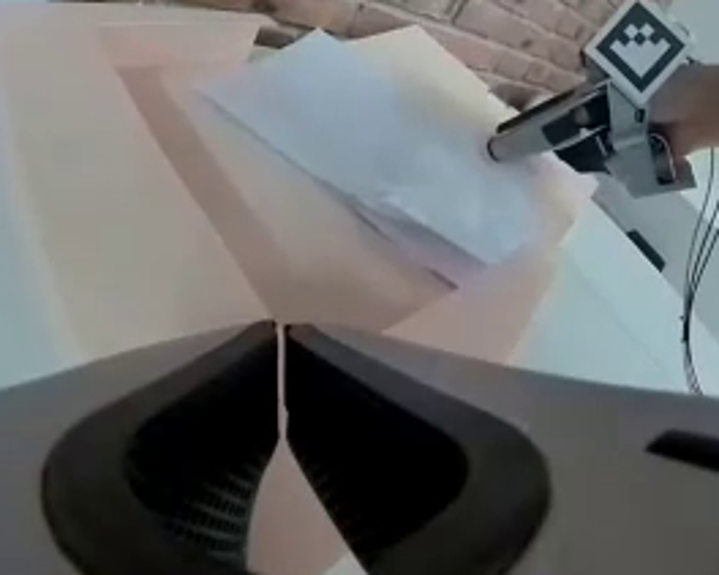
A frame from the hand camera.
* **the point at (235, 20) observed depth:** 0.282 metres
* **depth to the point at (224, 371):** 0.090 metres
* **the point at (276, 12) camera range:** 0.382 metres
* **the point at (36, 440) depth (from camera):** 0.059 metres
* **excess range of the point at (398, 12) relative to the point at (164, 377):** 0.386 metres
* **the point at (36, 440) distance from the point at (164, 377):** 0.029 metres
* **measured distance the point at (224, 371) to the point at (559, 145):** 0.362 metres
